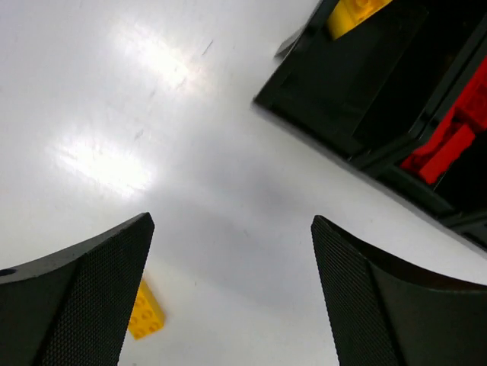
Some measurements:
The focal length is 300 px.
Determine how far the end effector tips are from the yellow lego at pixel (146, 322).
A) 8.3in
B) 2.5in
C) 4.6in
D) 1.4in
A

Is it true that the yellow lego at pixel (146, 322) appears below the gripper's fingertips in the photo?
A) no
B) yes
B

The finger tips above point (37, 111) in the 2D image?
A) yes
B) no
B

